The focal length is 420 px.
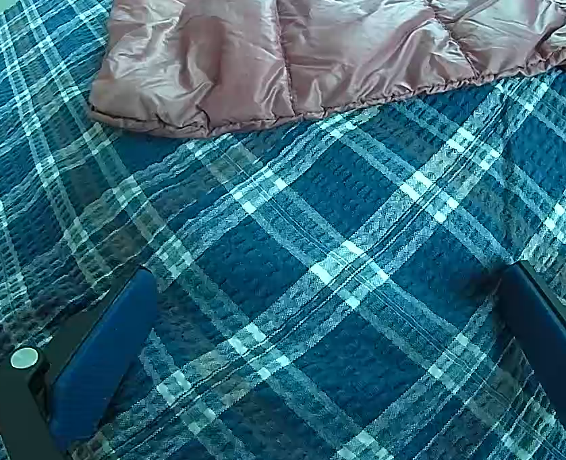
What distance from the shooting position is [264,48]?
0.15 meters

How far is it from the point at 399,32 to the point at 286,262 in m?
0.10

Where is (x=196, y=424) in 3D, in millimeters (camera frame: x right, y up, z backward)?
(-26, -56, -108)

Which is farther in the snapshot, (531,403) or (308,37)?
(308,37)

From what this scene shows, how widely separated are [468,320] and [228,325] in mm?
70

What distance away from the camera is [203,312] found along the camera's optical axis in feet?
0.41

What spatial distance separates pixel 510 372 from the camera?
0.10m

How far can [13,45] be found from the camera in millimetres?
226

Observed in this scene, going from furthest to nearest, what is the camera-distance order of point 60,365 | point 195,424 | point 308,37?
point 308,37
point 195,424
point 60,365

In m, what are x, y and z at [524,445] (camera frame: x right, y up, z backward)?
(0.063, -0.064, -0.090)

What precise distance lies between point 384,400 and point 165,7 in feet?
0.60

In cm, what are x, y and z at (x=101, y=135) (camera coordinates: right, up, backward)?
(-8.0, 3.8, -16.6)

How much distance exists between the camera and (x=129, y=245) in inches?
5.45

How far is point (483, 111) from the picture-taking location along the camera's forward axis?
0.14 metres

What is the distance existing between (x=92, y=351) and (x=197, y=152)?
8.9 centimetres

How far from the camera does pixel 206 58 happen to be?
152 mm

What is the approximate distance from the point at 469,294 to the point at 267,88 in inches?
3.92

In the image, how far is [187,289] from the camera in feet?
0.42

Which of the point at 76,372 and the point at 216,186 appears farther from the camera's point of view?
the point at 216,186

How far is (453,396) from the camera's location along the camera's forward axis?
10.2 cm

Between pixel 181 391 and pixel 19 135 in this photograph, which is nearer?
pixel 181 391

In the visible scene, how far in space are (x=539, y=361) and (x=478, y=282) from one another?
0.03m

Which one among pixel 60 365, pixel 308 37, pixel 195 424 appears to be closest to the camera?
pixel 60 365
